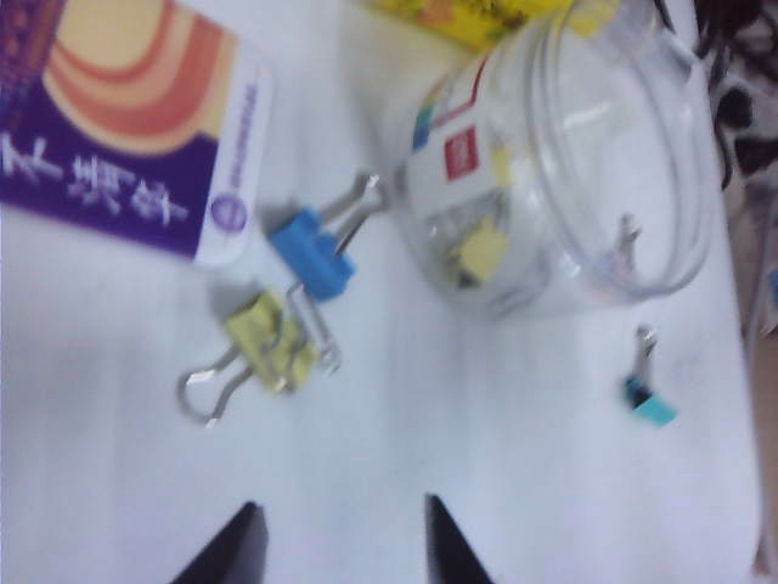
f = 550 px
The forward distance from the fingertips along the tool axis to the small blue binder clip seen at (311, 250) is 8.0 cm.
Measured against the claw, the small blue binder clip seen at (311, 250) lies left.
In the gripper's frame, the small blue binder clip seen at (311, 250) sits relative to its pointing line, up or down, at 1.3 cm up.
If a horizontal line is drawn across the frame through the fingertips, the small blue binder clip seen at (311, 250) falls above it.
